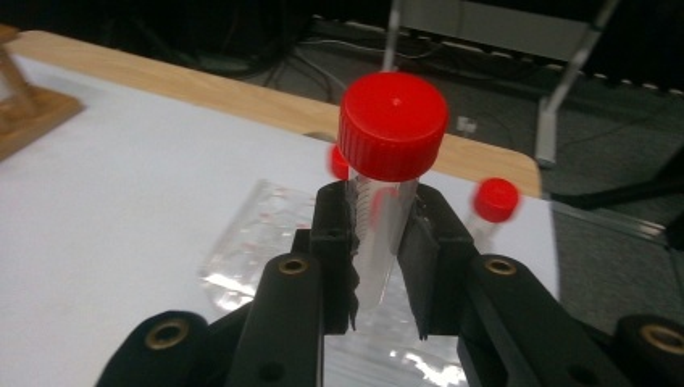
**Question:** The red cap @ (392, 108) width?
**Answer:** 0.016 metres

